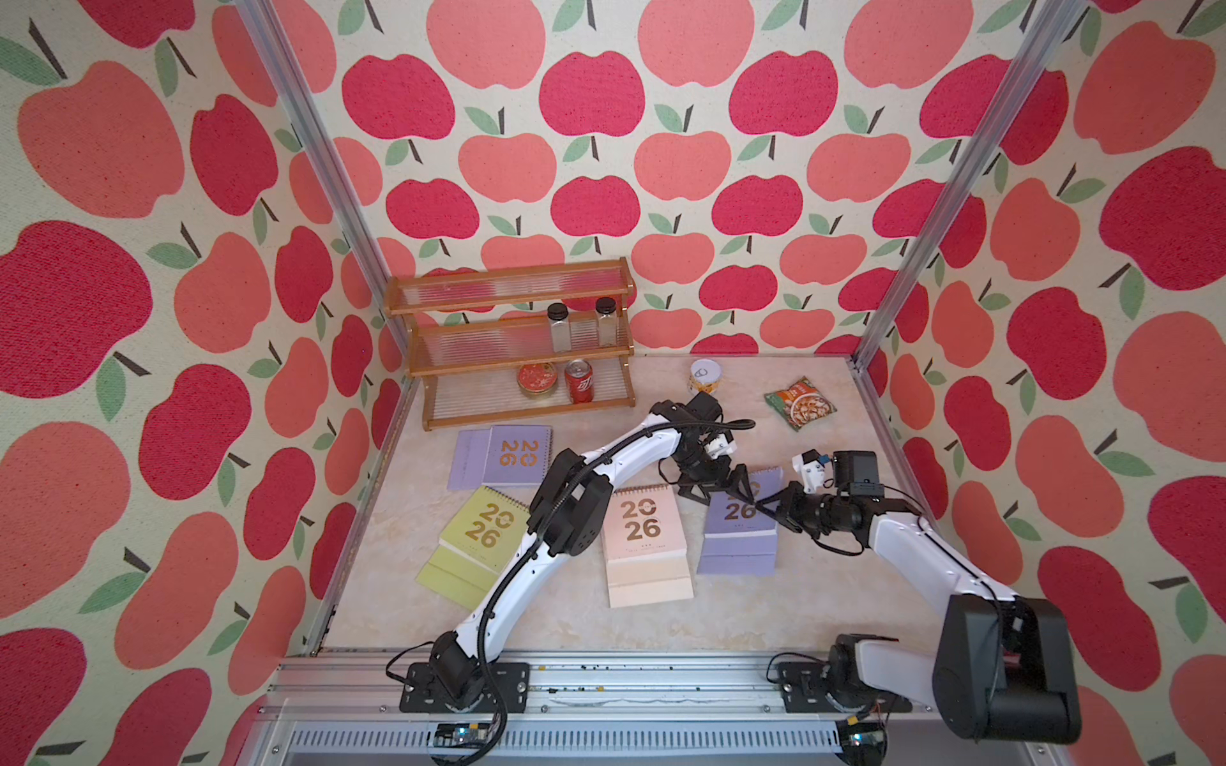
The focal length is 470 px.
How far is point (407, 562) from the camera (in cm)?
89.2
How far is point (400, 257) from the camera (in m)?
1.037
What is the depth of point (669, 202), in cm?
95.7
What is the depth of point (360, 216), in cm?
95.8
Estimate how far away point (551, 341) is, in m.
0.996
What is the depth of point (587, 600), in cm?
84.6
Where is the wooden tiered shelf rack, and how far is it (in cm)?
(506, 341), 117.9 cm
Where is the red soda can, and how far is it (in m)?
(580, 374), 1.040 m
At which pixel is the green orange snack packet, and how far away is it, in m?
(806, 405), 1.094 m
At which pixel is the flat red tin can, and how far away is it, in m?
(535, 380), 1.116 m
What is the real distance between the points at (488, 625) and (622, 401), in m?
0.594
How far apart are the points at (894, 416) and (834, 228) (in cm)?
47.7
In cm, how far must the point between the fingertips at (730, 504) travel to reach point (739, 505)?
2.8
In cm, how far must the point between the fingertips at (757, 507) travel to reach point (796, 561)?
13.3
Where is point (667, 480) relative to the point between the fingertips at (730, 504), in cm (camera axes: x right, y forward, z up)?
-13.3, -7.8, 6.0
